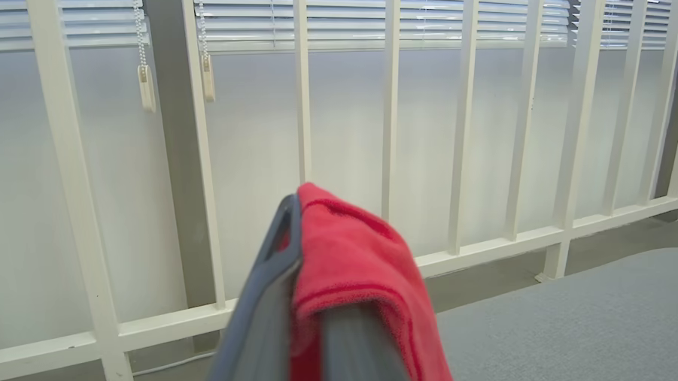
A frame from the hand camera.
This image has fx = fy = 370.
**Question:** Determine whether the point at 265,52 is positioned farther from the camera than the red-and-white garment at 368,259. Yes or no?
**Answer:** yes

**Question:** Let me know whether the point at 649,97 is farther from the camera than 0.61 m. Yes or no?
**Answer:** yes

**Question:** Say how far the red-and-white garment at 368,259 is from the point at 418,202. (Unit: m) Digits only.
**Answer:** 1.063

